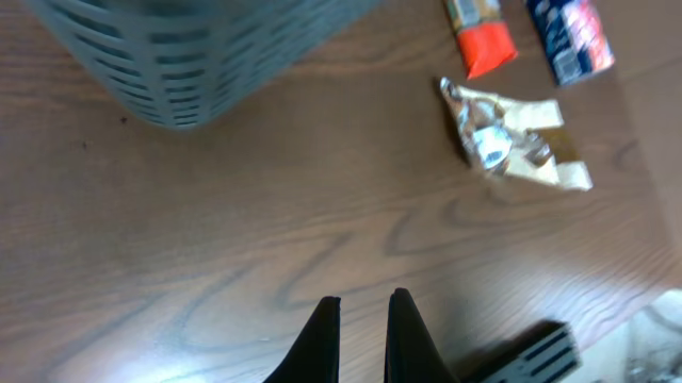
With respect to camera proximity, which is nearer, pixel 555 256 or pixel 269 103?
pixel 269 103

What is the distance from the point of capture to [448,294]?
423 mm

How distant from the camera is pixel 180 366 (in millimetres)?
303

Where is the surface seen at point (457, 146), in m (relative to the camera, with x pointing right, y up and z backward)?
(0.154, 0.062, -0.466)

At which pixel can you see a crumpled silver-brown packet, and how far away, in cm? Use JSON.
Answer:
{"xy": [506, 144], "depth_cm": 42.5}

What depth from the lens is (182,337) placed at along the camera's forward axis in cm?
30.7

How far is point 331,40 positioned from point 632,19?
57.0cm

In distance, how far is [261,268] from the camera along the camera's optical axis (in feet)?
1.125

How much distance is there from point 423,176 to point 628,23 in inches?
20.71

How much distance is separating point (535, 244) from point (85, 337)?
533 mm

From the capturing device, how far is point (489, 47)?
0.483 metres

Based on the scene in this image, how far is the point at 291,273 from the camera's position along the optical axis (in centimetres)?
35.3

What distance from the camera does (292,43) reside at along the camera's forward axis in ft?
0.849

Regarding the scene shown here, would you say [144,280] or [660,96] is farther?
[660,96]

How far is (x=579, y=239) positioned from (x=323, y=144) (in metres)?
0.432

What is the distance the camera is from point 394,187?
0.418 metres

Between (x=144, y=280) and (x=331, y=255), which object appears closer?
(x=144, y=280)

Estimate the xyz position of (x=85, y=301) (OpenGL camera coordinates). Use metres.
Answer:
(-0.214, -0.091, -0.284)
